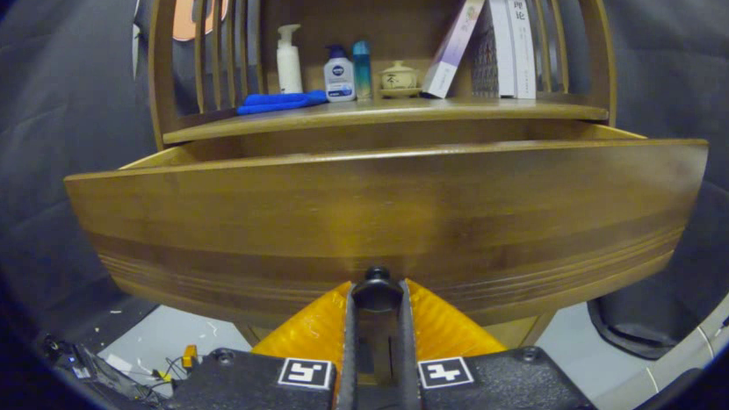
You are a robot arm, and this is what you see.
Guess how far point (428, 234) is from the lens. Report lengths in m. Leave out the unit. 0.141
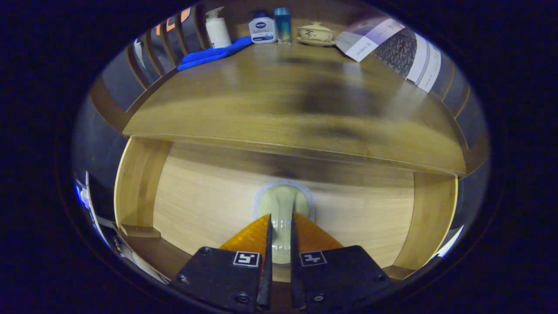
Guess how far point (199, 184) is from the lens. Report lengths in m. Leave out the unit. 0.183
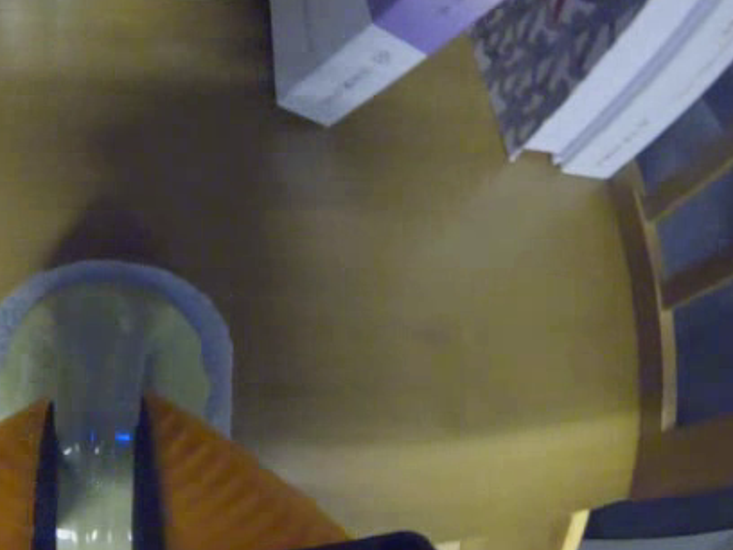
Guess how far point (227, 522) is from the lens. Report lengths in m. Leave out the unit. 0.087
